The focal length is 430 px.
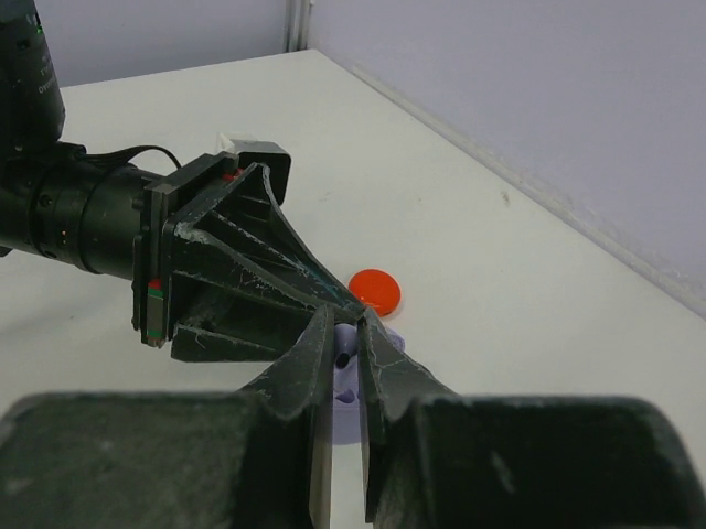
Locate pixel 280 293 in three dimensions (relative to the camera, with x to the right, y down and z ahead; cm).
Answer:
(-2.9, 1.1, 17.2)

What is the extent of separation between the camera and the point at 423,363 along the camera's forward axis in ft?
1.208

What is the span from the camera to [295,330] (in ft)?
0.615

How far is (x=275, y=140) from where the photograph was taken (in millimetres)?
545

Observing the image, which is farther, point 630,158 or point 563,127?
point 563,127

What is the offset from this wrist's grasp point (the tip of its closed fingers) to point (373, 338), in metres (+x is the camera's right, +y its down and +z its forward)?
(0.007, 0.002, -0.040)

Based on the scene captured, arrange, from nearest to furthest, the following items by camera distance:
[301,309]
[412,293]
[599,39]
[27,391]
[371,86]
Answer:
[301,309] < [27,391] < [412,293] < [599,39] < [371,86]

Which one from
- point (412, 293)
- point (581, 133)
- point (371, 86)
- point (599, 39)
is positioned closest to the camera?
point (412, 293)

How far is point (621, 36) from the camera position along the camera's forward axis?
1.420 feet

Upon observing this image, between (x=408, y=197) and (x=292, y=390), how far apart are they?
0.461m

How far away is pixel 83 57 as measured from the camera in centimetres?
57.6

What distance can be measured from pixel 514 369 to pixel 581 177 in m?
0.277

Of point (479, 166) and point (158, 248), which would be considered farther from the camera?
point (479, 166)

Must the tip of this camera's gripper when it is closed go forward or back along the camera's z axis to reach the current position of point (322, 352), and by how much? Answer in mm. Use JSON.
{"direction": "back", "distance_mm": 49}

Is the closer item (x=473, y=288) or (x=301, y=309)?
(x=301, y=309)

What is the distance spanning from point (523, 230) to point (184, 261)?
1.463 feet

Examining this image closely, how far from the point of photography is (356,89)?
0.681 metres

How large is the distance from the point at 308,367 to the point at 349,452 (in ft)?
0.111

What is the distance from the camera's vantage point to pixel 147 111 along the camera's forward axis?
1.752 ft

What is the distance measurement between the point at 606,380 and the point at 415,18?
514 mm

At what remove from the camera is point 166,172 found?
18.27 inches

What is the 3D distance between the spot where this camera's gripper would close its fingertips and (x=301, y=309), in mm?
32

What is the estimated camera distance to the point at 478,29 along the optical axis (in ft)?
1.759

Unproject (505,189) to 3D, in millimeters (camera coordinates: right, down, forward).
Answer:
(204, -103, 574)

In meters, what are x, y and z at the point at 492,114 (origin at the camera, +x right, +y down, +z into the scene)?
(0.185, -0.202, 0.569)

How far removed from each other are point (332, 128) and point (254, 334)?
0.461 m

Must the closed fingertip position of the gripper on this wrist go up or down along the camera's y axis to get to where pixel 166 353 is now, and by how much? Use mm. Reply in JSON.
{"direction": "down", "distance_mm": 50}
